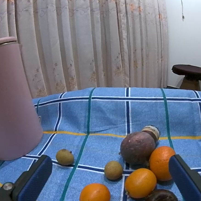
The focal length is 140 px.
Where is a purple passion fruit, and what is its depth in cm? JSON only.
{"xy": [137, 148], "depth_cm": 17.6}
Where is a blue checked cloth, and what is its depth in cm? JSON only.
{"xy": [90, 115], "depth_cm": 28.2}
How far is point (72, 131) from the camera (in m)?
0.278
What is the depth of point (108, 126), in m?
0.271
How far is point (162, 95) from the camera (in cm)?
27.3
